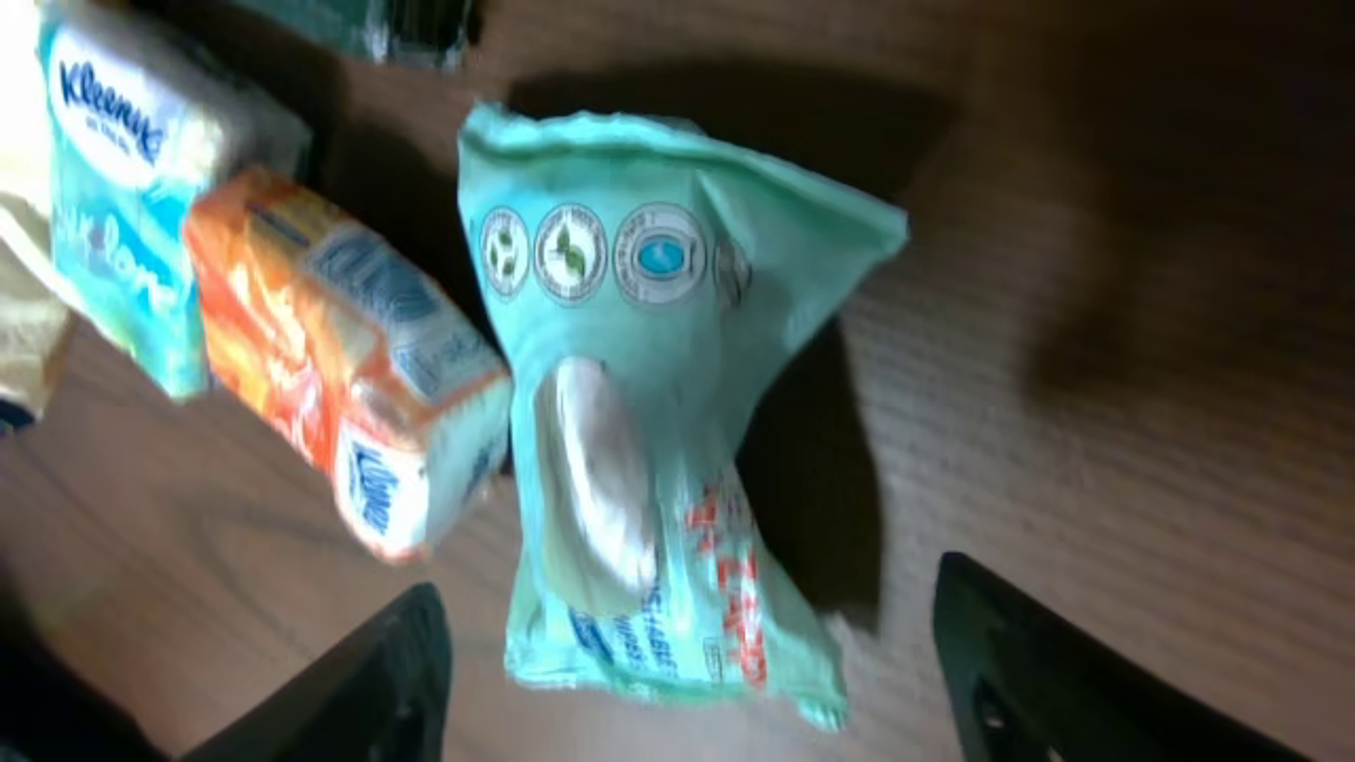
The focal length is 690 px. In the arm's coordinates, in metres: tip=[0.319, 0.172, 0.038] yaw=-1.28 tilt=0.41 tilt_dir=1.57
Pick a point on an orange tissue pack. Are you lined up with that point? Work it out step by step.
Orange tissue pack: at (348, 363)
Where the gripper would land: (706, 574)
Gap right in the picture ≈ -0.067 m
Gap up in the picture ≈ 0.026 m
Picture right, in the arm's axes = (cos(yaw), sin(yaw)) = (cos(-1.28), sin(-1.28)) = (0.287, -0.958)
Picture up, in the arm's axes = (-sin(yaw), cos(yaw)) = (0.958, 0.287)
Move = gap right · picture right + gap up · picture up = -0.067 · (0.287, -0.958) + 0.026 · (0.958, 0.287) = (0.006, 0.072) m
New position = tip + move = (0.319, 0.172) + (0.006, 0.072) = (0.325, 0.244) m
Distance to move = √(0.006² + 0.072²) = 0.072 m
Lined up (within 0.02 m)? 0.072 ≥ 0.02, so no
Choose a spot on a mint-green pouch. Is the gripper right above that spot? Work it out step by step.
Mint-green pouch: at (634, 403)
Where the gripper would land: (706, 574)
Gap right in the picture ≈ -0.012 m
Gap up in the picture ≈ 0.027 m
Picture right, in the arm's axes = (cos(yaw), sin(yaw)) = (cos(-1.28), sin(-1.28)) = (0.287, -0.958)
Picture up, in the arm's axes = (-sin(yaw), cos(yaw)) = (0.958, 0.287)
Move = gap right · picture right + gap up · picture up = -0.012 · (0.287, -0.958) + 0.027 · (0.958, 0.287) = (0.022, 0.019) m
New position = tip + move = (0.319, 0.172) + (0.022, 0.019) = (0.341, 0.191) m
Distance to move = √(0.022² + 0.019²) = 0.029 m
Lined up (within 0.02 m)? 0.029 ≥ 0.02, so no
